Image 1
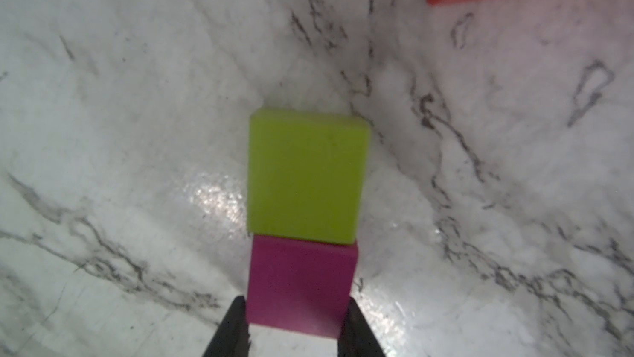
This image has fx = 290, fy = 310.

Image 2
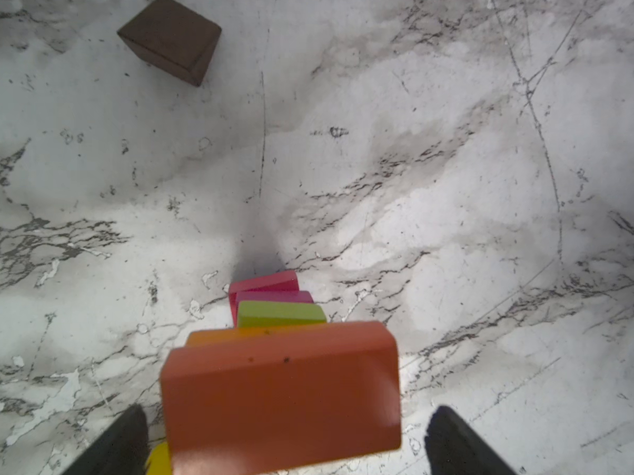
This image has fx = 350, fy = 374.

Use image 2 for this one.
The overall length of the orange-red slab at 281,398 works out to 0.06m.
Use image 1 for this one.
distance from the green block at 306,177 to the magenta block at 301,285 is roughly 0.03m
